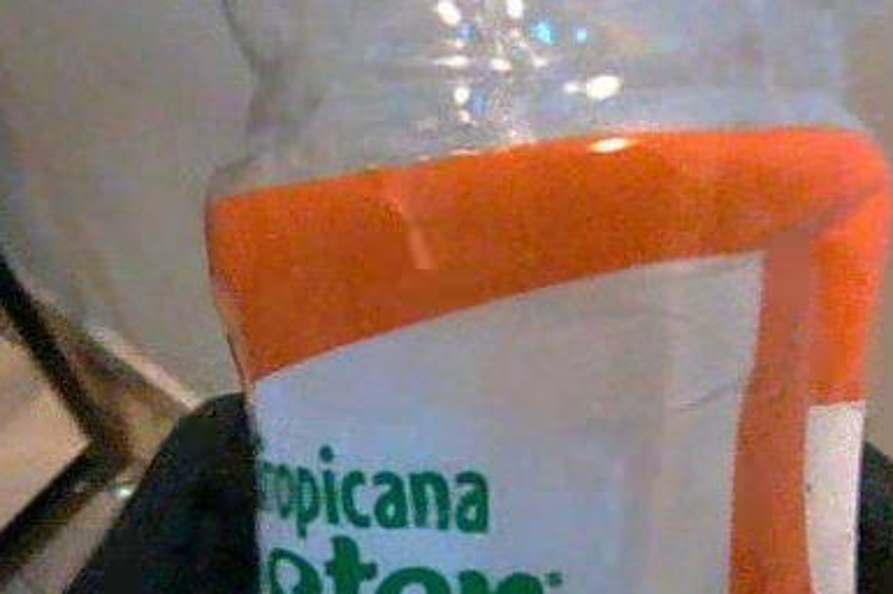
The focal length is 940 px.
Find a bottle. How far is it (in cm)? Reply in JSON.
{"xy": [548, 228], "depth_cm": 5.8}
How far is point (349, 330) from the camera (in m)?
0.063
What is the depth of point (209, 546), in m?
0.073
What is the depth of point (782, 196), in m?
0.060
